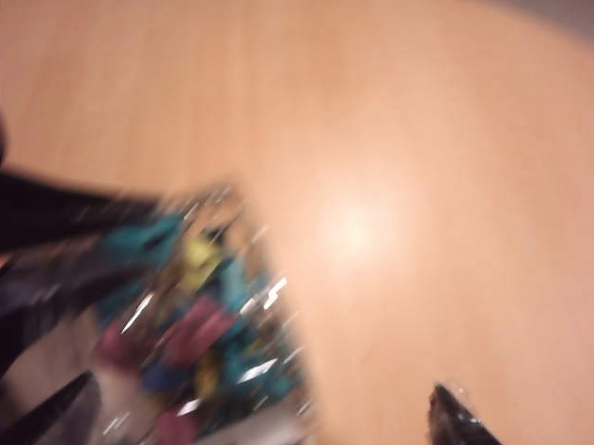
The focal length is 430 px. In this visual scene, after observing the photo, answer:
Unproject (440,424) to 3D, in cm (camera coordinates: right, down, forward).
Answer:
(2.8, 3.9, 8.3)

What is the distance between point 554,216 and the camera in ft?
1.301

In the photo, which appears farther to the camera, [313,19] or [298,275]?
[313,19]

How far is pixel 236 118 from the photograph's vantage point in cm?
43.9

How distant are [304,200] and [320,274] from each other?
76 millimetres

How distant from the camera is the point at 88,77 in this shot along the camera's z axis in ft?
1.500

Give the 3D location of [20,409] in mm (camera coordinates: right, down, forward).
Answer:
(-165, 112, 256)

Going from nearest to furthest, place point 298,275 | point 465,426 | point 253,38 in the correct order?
1. point 465,426
2. point 298,275
3. point 253,38

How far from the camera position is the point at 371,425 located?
281mm

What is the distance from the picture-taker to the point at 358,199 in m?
0.390

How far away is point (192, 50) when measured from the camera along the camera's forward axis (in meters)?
0.499

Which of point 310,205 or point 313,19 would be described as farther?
point 313,19

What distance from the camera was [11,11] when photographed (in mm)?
516

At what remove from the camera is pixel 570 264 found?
0.367 metres

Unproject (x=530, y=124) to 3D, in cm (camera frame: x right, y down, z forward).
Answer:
(25.7, -10.8, 47.0)

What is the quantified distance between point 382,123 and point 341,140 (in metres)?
0.053

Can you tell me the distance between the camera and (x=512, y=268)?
1.182 feet

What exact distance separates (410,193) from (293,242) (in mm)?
124

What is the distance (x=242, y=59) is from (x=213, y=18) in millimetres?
91

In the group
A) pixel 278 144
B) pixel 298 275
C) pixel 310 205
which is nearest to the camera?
pixel 298 275

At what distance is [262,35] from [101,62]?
190 mm

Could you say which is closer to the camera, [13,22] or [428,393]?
[428,393]

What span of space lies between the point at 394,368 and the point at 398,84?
1.072 ft
